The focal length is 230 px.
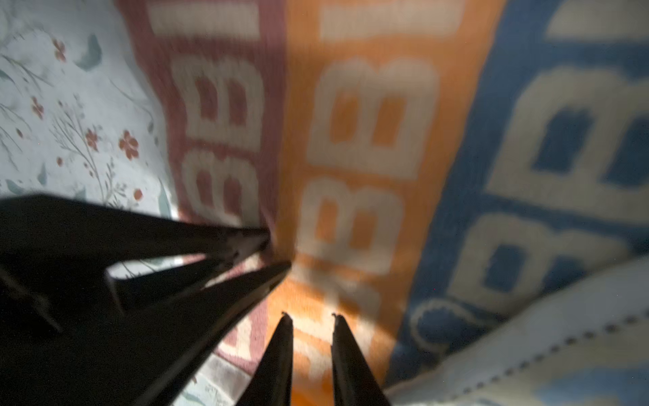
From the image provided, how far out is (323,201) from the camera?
93 mm

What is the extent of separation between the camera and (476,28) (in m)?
0.061

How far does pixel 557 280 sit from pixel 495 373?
35 millimetres

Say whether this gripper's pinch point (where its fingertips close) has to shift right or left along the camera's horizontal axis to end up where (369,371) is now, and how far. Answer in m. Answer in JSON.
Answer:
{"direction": "right", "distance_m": 0.017}

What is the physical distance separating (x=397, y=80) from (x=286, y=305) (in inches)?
4.09

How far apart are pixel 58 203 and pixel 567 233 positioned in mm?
143

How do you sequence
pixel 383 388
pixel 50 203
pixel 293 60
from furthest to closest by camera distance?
pixel 383 388
pixel 293 60
pixel 50 203

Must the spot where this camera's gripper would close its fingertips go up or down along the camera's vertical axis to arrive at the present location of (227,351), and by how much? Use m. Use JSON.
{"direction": "down", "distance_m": 0.040}

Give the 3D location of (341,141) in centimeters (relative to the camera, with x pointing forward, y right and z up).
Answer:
(8.4, 1.0, 1.9)

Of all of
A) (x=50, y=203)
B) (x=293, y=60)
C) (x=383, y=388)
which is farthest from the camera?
(x=383, y=388)

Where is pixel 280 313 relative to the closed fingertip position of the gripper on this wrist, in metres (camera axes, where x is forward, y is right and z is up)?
(0.024, -0.016, -0.005)

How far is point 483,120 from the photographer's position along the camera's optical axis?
0.218ft

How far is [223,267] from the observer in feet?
0.341

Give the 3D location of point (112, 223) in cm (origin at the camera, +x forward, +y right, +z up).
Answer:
(6.7, -5.9, -0.7)

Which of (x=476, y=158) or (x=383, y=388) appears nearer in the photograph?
(x=476, y=158)

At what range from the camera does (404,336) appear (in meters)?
0.095

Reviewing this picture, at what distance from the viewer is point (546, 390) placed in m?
0.072

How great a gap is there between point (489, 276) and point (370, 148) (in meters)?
0.058

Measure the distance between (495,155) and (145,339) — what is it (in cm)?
10.4

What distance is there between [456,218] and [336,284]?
54mm

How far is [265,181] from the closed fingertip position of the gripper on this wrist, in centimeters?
6.1

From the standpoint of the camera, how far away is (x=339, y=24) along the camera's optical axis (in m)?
0.073

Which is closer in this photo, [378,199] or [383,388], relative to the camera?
[378,199]

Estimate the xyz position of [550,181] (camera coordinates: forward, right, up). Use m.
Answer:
(0.065, 0.067, 0.004)

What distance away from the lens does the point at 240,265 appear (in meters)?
0.118

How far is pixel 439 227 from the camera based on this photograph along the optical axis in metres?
0.080

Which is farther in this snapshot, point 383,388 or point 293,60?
point 383,388
